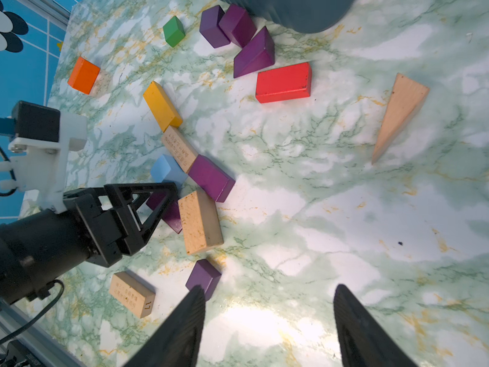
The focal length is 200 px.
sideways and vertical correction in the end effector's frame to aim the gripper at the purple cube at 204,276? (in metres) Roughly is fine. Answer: 0.07 left, then 0.10 down
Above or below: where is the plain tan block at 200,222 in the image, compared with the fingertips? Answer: above
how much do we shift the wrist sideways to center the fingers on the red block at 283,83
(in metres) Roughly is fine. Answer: 0.02 right
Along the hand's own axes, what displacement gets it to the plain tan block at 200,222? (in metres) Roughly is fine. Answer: 0.07 left, then 0.05 down, then 0.11 forward
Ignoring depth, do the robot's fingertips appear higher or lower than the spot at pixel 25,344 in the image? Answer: higher
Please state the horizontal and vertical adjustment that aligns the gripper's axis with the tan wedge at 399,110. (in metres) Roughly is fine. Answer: 0.10 right, then 0.06 up
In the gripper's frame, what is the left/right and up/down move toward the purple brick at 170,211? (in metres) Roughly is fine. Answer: 0.12 left, then 0.06 down
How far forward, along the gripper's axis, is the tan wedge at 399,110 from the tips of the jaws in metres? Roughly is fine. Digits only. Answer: 0.10
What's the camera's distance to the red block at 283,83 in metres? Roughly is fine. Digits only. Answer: 0.22
